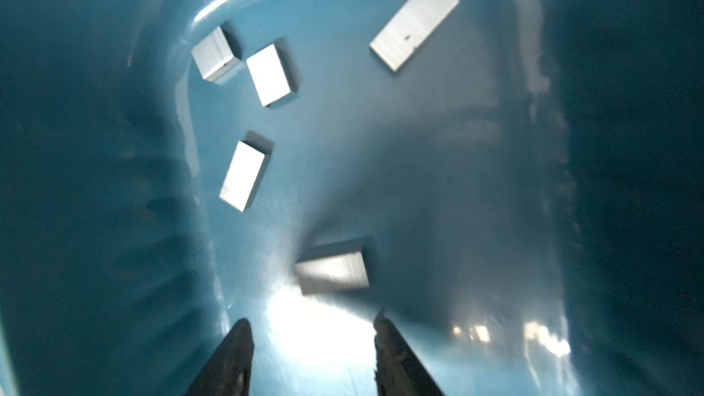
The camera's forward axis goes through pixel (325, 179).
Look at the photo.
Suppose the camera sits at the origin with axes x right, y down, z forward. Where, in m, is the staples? (0.007, 0.034, 0.105)
